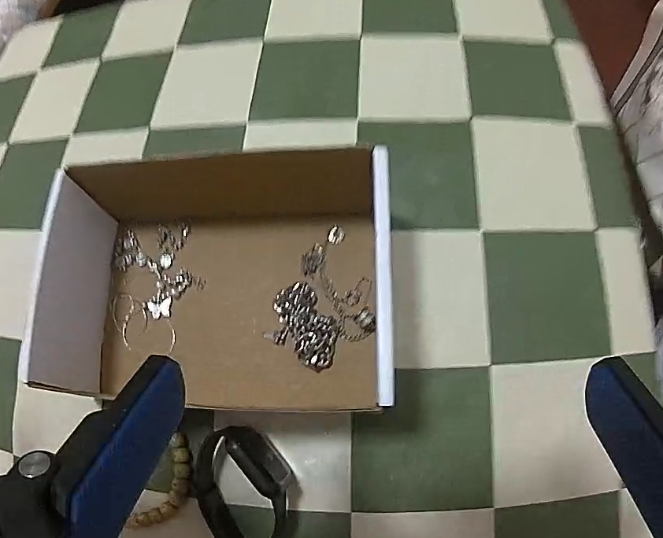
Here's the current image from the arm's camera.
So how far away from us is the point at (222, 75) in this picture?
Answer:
0.338 m, roughly.
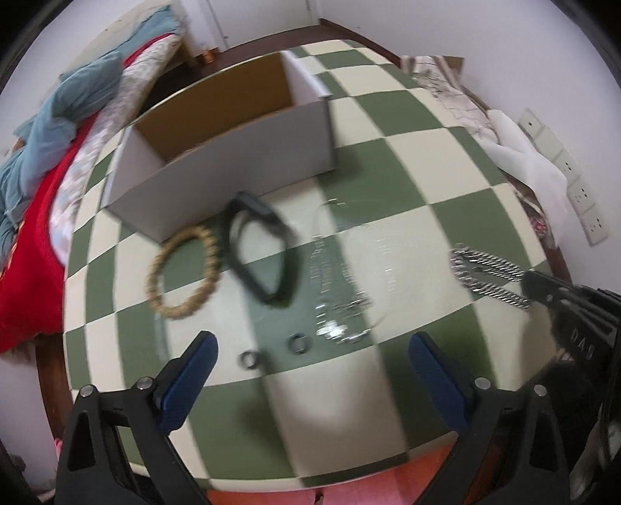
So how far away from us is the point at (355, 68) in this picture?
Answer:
0.244 m, roughly.
